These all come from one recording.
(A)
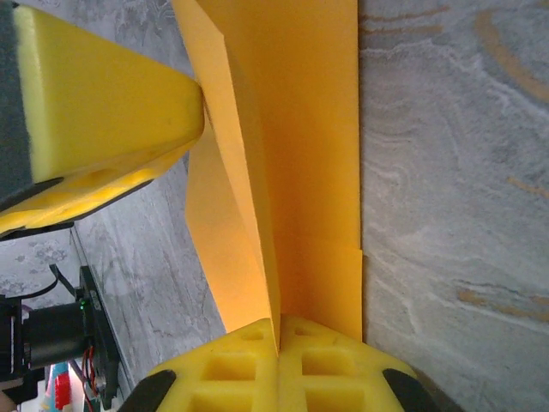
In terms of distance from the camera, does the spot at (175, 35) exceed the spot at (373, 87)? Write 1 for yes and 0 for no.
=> 1
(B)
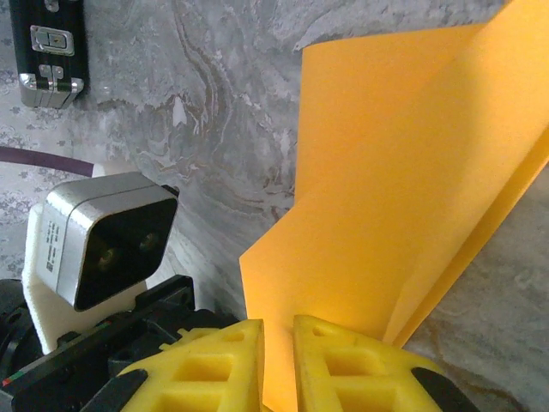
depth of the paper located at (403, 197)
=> Around 3.0 in.
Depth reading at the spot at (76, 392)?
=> Around 4.8 in.
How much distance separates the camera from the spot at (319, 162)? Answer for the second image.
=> Around 4.2 in.
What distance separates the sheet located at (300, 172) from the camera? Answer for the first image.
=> Around 3.5 in.
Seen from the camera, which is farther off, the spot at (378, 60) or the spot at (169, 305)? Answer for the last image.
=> The spot at (169, 305).
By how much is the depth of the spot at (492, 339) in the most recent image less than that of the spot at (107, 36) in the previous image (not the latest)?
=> 9.6 in.
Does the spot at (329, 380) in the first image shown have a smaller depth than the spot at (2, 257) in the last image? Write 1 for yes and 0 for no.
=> 1
